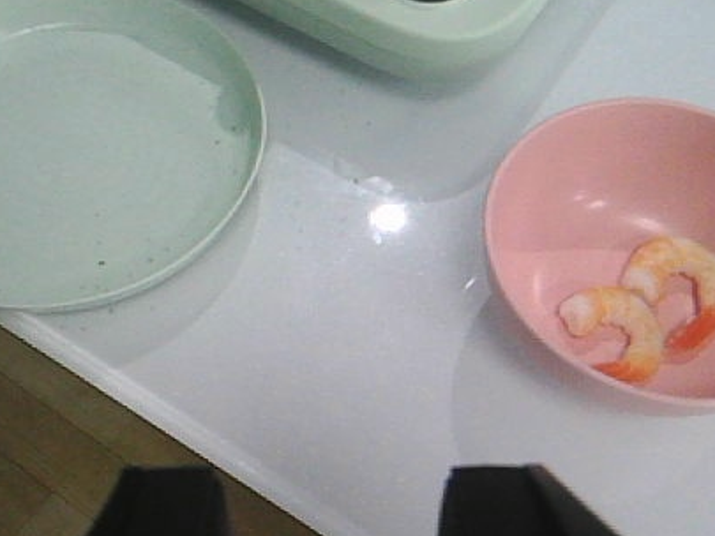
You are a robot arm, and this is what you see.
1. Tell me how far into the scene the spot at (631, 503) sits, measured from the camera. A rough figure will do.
about 340mm
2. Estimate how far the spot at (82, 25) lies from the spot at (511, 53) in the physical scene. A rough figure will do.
about 219mm
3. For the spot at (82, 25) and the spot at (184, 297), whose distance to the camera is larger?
the spot at (82, 25)
